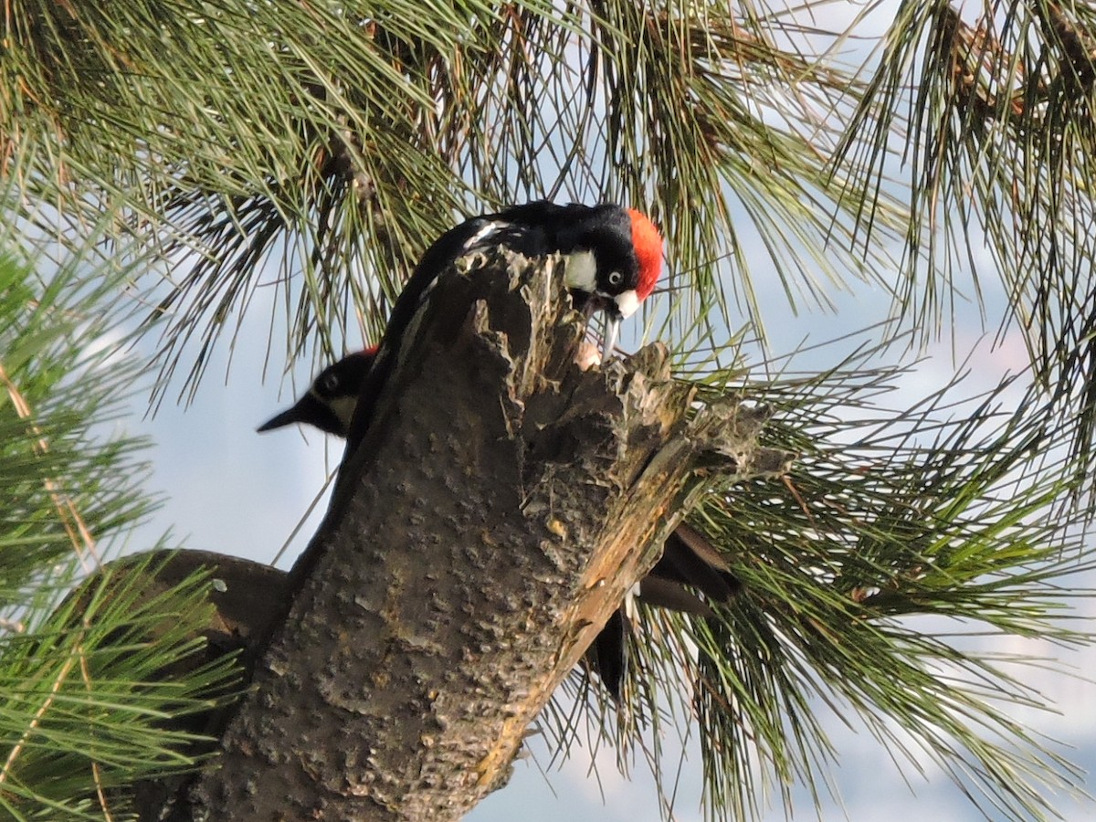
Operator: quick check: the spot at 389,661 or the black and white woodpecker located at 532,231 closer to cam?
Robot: spot at 389,661
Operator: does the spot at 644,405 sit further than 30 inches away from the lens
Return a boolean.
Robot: false
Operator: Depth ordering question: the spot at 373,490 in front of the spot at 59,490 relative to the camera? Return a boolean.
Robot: false
